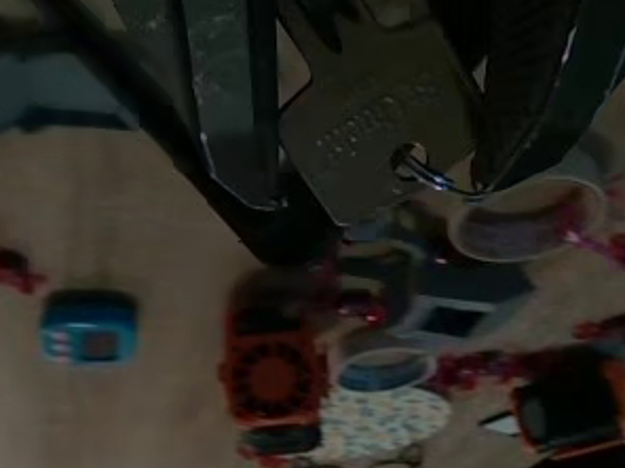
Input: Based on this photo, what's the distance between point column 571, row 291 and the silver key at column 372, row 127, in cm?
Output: 49.5 cm
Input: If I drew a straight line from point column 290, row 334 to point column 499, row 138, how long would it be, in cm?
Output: 41.4 cm
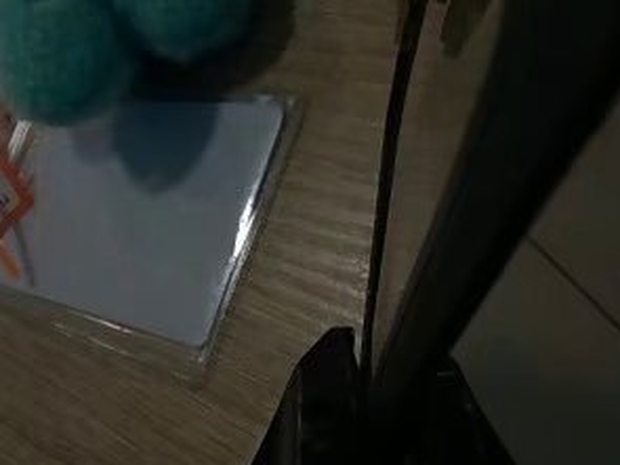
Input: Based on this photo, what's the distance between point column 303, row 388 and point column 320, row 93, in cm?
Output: 10.3 cm
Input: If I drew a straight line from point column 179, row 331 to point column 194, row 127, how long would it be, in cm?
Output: 4.8 cm
